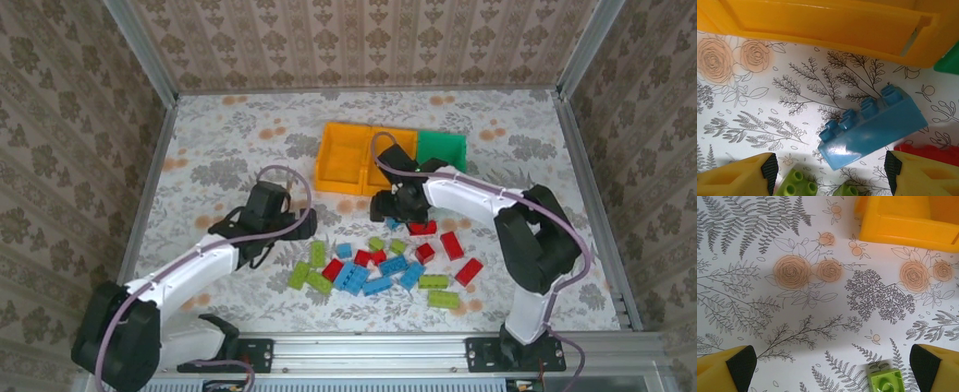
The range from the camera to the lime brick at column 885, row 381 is 0.154 m.
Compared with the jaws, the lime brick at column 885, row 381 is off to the right.
